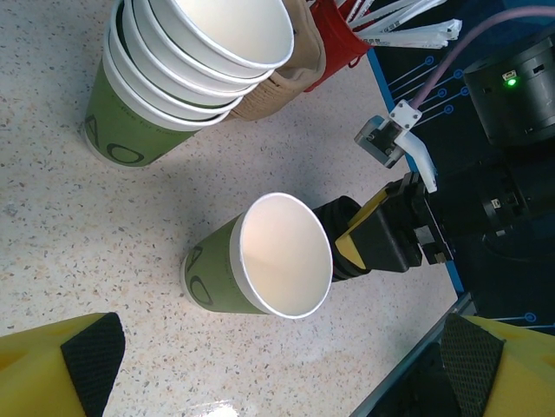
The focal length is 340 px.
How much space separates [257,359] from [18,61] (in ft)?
1.05

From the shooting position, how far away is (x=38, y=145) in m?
0.25

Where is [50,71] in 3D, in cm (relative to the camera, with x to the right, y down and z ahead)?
(-18.4, -11.1, 27.1)

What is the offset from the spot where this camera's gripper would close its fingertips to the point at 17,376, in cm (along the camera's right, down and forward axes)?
(-4.8, -0.4, -3.3)

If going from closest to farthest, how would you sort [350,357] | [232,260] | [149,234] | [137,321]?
[232,260] → [137,321] → [149,234] → [350,357]

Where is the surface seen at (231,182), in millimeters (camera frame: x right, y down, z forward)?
(-50, -28, 362)

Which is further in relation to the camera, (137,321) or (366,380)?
(366,380)

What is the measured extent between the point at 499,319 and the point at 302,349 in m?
0.52

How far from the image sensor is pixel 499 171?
249 mm

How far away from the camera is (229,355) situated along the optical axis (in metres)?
0.30

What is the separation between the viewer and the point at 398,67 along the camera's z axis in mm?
737

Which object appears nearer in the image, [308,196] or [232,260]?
[232,260]

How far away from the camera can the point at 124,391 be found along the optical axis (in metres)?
0.24

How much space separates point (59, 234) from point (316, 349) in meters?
0.28

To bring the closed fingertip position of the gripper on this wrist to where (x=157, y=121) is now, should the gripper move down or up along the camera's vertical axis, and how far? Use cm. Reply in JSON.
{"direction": "up", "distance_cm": 8.8}

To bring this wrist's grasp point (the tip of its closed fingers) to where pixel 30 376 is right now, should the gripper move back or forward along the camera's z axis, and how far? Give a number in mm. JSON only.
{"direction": "back", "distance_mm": 32}

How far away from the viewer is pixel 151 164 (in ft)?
1.01

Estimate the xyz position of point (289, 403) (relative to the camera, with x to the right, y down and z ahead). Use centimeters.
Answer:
(1.1, 19.0, 32.7)

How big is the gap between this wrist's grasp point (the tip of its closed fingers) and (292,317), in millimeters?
129

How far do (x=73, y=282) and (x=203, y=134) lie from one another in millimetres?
189

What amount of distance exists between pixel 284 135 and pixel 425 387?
0.38 m

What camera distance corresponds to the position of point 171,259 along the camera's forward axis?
0.29 m

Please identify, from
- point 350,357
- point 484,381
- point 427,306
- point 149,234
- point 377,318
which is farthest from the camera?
point 427,306

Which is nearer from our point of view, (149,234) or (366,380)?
(149,234)

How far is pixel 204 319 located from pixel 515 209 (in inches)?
10.33

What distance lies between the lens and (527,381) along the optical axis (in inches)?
2.46

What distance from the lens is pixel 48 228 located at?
23.8 centimetres
